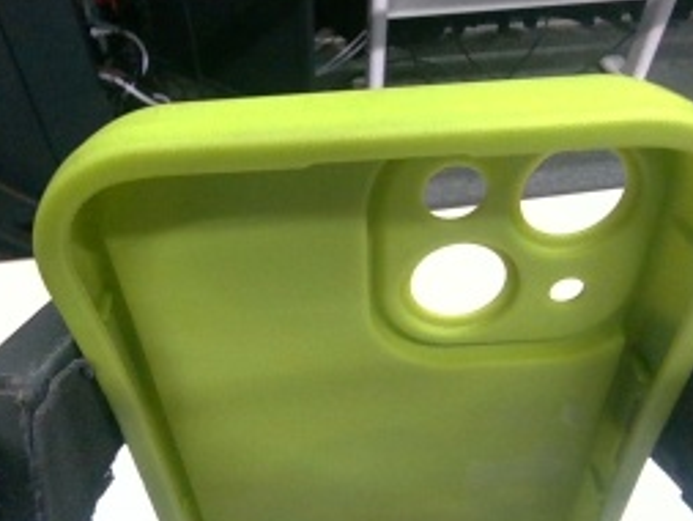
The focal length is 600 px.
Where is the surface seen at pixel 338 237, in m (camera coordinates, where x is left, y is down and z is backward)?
(0.001, -0.003, -0.070)

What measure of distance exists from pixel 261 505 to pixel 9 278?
0.909ft

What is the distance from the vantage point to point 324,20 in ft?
5.571

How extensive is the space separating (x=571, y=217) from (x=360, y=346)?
0.999ft

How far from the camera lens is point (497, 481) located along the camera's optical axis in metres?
0.096

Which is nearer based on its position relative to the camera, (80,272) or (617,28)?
(80,272)

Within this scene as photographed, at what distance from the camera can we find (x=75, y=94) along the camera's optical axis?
1.034 m

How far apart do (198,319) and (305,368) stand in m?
0.016

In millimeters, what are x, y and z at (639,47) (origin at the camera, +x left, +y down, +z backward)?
(-789, -573, -1633)

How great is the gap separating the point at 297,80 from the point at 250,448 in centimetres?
129.7

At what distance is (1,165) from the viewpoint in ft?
3.580

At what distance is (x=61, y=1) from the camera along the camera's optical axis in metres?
0.921

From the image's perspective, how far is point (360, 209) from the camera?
0.069 meters

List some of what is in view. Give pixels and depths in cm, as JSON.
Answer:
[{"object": "lime-green phone case", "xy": [360, 390], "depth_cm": 8.4}]

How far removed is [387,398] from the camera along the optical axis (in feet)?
0.280

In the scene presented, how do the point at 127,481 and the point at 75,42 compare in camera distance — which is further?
the point at 75,42

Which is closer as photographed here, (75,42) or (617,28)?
(75,42)

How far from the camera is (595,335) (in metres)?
0.083
